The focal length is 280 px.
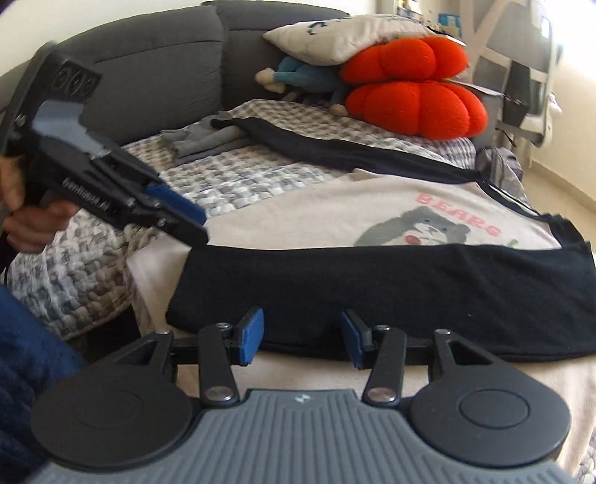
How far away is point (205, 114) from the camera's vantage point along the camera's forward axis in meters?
0.693

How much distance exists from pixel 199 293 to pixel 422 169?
33.6 centimetres

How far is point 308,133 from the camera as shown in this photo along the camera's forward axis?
1.799ft

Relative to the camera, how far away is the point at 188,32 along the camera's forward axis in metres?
0.575

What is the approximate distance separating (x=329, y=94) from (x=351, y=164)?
54.3 centimetres

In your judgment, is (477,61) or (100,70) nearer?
(100,70)

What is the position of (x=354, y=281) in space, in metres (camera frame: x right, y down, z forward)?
(0.039, 0.025, 0.197)

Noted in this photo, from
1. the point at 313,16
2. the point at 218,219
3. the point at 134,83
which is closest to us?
the point at 218,219

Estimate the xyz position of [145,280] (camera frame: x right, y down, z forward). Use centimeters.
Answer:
(-12.8, 2.8, 20.3)

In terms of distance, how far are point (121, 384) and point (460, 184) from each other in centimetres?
41.3

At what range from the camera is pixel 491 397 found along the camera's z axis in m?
0.046

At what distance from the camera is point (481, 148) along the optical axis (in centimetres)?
67.6

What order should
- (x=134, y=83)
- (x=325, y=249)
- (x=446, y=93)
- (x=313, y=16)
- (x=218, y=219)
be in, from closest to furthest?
(x=325, y=249), (x=218, y=219), (x=446, y=93), (x=134, y=83), (x=313, y=16)

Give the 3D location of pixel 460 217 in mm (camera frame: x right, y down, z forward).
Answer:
(182, -34, 275)

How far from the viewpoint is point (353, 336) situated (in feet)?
0.335

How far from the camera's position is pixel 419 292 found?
0.186m

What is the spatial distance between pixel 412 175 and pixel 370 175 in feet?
0.223

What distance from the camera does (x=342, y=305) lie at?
7.12 inches

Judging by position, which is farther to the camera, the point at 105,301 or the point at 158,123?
the point at 158,123

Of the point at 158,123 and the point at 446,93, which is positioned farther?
the point at 158,123

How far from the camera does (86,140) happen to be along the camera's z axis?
0.524 feet

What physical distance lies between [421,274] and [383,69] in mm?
549

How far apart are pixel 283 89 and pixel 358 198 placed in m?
0.598
